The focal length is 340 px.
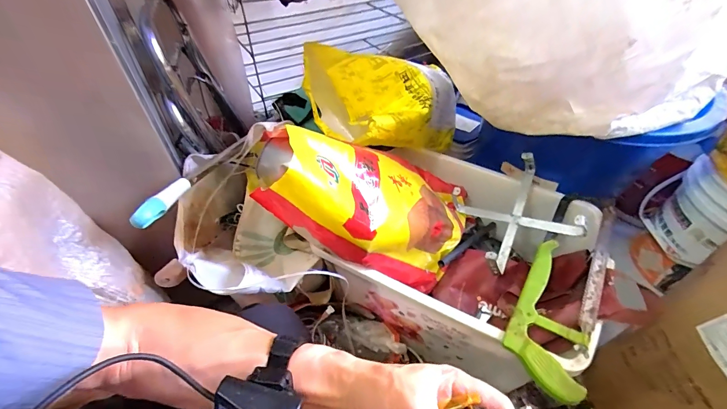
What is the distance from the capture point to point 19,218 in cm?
38.5

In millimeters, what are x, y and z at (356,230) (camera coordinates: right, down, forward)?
(-11, 40, 525)

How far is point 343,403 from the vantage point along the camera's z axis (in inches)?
11.60

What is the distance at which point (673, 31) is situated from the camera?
1.541 ft

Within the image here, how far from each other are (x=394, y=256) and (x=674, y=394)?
516 mm

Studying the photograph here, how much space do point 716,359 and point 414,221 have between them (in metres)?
0.486

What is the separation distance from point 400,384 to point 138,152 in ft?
1.801

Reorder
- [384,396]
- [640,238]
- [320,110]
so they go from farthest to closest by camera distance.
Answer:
[640,238] > [320,110] > [384,396]

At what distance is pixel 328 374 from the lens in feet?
0.988

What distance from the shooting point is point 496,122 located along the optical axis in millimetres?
656

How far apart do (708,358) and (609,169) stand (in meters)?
0.412

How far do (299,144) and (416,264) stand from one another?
33.1cm

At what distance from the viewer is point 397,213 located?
23.42 inches

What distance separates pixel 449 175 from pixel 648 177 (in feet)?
2.310

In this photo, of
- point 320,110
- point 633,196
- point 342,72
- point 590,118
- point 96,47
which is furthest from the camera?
point 633,196

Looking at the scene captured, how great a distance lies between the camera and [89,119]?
20.94 inches

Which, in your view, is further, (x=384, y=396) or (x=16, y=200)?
(x=16, y=200)

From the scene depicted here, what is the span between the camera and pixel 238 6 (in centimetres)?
96.3

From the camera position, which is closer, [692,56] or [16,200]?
[16,200]

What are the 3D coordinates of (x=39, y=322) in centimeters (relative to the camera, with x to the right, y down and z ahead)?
(-22.6, 8.2, 23.4)

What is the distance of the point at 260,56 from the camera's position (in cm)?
118.4

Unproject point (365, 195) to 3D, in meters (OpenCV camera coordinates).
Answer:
(0.003, -0.015, 0.556)

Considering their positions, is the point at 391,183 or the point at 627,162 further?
the point at 627,162
